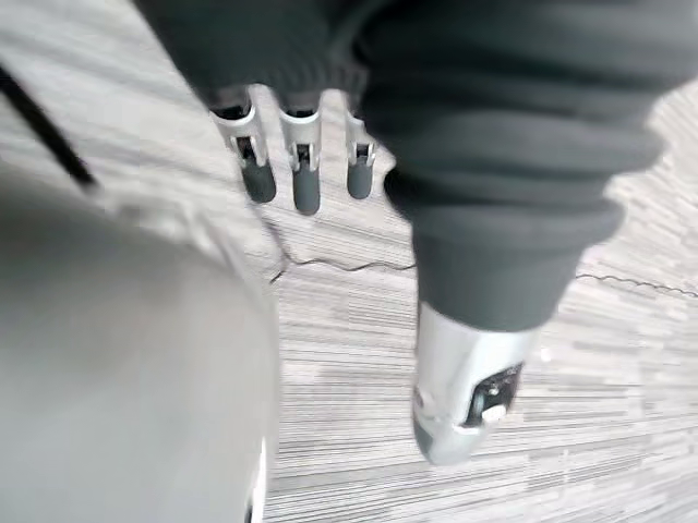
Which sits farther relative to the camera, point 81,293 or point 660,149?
point 81,293

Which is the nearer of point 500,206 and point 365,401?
point 500,206

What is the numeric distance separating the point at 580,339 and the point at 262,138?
3.648 feet

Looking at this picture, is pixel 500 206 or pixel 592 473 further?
pixel 592 473

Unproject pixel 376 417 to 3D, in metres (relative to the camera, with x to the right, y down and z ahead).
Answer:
(0.041, 0.312, 0.695)

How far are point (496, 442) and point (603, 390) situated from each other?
0.459 m

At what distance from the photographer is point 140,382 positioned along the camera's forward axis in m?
0.125

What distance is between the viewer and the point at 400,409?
2.353 ft

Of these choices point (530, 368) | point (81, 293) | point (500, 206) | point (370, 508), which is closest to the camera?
point (500, 206)

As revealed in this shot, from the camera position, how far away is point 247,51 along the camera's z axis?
7.6 cm

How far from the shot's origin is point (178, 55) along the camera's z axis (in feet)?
0.273

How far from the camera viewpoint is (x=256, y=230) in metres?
0.607

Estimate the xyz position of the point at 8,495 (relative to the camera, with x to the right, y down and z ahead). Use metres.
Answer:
(-0.102, 0.066, 0.093)

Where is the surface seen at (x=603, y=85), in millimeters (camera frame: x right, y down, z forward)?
(34, -25, 46)

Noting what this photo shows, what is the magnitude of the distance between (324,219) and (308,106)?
0.519 metres

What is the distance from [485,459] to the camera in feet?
2.633

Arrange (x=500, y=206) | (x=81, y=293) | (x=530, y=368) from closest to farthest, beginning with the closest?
(x=500, y=206), (x=81, y=293), (x=530, y=368)

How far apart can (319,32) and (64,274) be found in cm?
13.0

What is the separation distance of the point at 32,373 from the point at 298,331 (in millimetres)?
533

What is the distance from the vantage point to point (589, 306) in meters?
1.002

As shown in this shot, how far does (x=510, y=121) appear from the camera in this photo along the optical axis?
0.161 ft

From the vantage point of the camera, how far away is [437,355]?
0.077 meters

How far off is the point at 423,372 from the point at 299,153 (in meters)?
0.133
